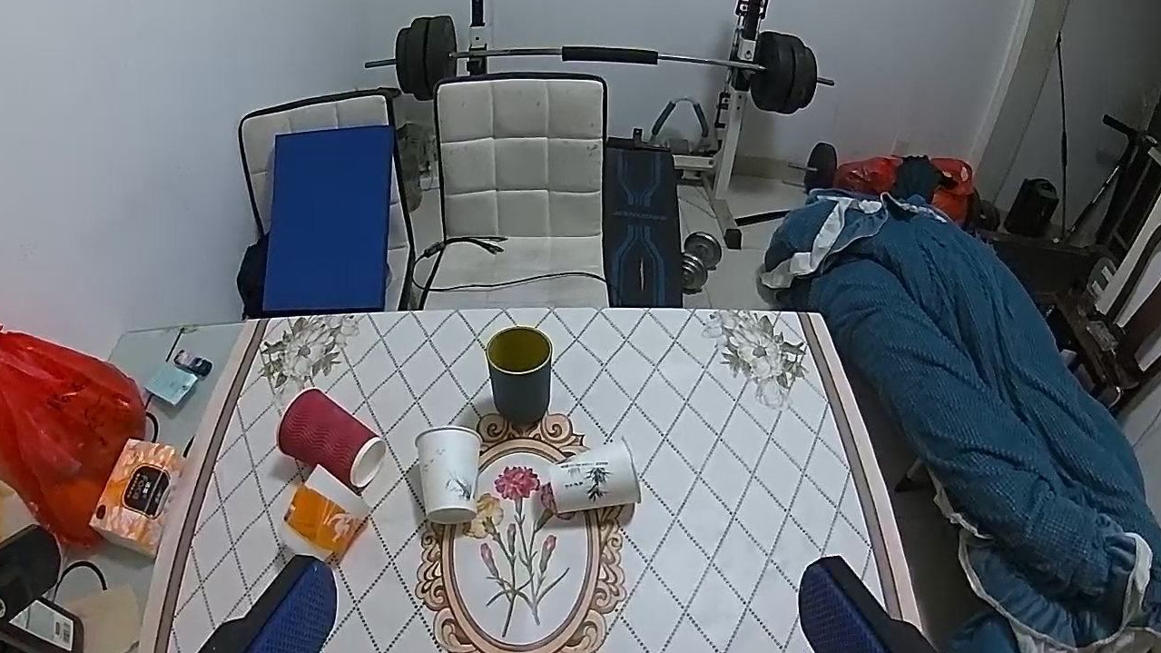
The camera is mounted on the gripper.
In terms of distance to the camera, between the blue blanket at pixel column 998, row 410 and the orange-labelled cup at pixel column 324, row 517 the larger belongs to the blue blanket.
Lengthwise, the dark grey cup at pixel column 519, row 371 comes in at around 122 mm.
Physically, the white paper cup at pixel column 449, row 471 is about 104 mm in length.
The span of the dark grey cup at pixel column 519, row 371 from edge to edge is 67 mm.
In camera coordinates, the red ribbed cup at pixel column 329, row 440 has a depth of 575 mm.
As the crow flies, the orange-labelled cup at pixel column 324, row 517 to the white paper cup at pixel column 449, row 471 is 140 mm.
